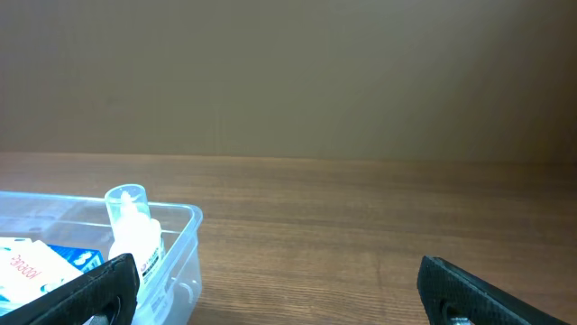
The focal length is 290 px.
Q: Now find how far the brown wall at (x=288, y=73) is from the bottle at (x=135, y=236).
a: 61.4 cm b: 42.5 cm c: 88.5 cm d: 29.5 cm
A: b
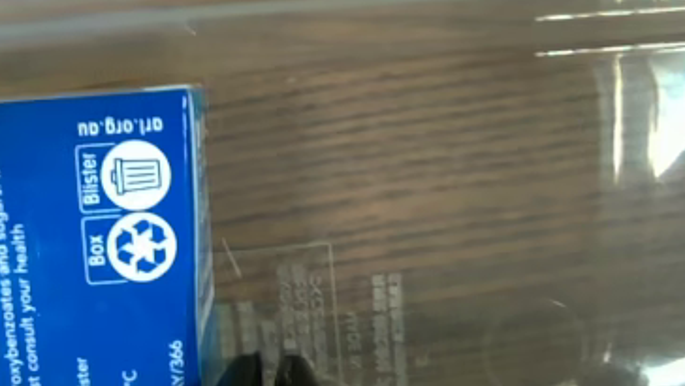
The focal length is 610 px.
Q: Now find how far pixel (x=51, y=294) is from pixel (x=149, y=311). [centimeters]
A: 1.2 cm.
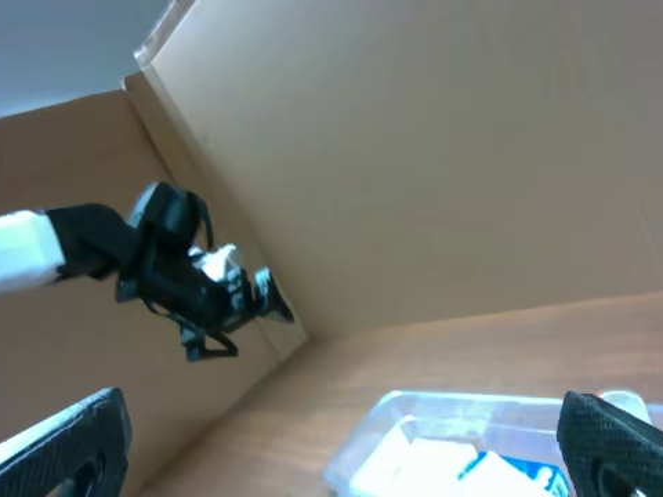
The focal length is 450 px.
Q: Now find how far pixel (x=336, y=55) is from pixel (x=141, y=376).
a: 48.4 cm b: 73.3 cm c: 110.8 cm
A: b
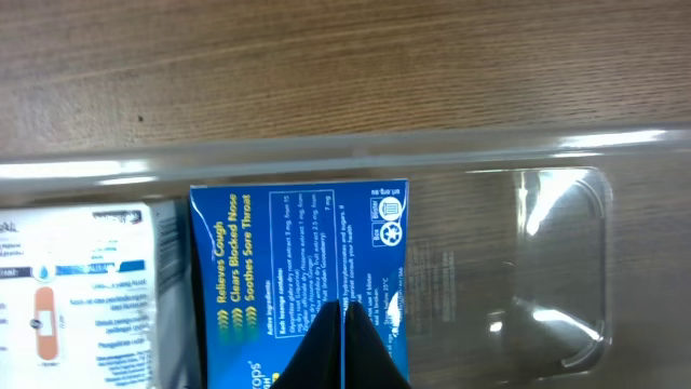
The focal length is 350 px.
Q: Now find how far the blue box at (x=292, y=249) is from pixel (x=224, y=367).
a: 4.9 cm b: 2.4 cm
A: a
